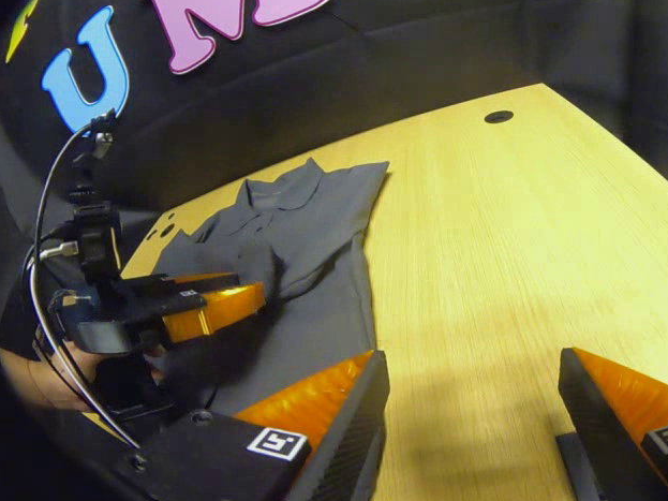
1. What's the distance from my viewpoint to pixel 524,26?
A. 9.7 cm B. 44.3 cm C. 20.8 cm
B
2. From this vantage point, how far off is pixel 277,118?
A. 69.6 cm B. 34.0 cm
A
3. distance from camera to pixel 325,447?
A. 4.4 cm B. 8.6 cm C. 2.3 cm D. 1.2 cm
B
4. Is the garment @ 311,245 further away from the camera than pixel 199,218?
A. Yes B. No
B
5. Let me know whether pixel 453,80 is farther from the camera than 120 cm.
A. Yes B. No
B
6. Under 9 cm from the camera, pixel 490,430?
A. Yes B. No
B
